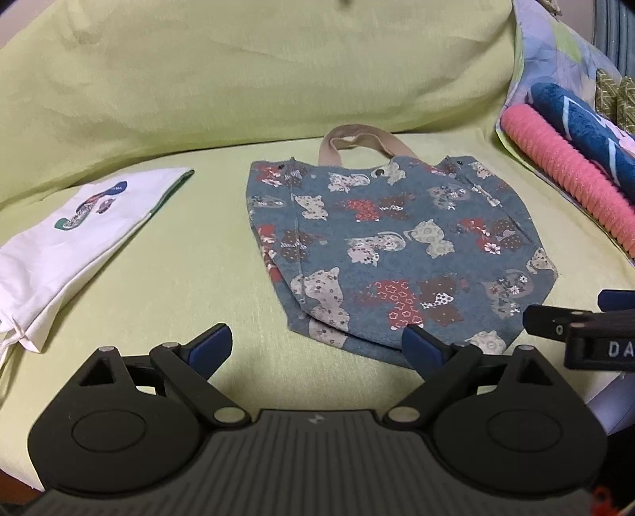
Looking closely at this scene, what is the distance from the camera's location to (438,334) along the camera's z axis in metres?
0.188

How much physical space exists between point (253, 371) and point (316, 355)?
0.151ft

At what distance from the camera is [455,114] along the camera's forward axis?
55.1cm

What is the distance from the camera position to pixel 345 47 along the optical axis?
0.428 meters

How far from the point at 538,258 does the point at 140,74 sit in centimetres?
65.1

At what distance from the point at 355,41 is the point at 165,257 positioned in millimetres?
467

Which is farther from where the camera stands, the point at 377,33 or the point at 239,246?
the point at 377,33

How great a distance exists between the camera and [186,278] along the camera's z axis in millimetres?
260

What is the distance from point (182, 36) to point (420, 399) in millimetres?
580

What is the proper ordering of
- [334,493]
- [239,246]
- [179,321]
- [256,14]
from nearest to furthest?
[334,493]
[179,321]
[239,246]
[256,14]

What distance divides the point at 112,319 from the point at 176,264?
8.7cm

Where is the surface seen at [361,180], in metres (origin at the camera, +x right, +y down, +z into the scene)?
(0.054, -0.101, 0.364)

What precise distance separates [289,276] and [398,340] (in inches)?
3.55

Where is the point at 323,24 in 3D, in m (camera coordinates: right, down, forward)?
(0.009, -0.410, 0.398)

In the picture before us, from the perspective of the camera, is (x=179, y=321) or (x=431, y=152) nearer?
(x=179, y=321)

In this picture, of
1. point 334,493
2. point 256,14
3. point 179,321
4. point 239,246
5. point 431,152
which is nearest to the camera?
point 334,493

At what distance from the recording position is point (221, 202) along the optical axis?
0.359 m

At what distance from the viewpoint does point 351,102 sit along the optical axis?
0.493 meters

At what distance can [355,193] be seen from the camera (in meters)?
0.341

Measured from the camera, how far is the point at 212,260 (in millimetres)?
278

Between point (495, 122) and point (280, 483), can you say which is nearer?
point (280, 483)

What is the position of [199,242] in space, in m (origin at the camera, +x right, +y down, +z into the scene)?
(-0.126, -0.020, 0.299)

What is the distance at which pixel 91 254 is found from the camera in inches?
10.38
